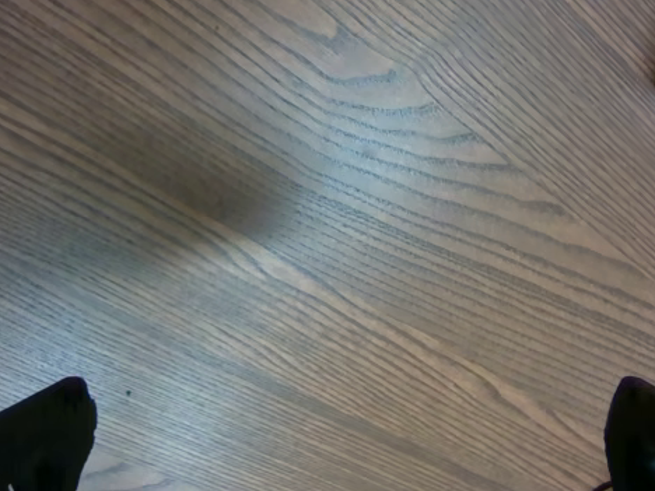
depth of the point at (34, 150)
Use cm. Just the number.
22
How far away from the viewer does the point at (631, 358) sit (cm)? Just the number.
35
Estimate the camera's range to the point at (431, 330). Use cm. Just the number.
30
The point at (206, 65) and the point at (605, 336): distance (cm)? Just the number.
33
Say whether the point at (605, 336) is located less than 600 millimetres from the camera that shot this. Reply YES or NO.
YES.
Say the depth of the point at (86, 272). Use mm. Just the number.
242
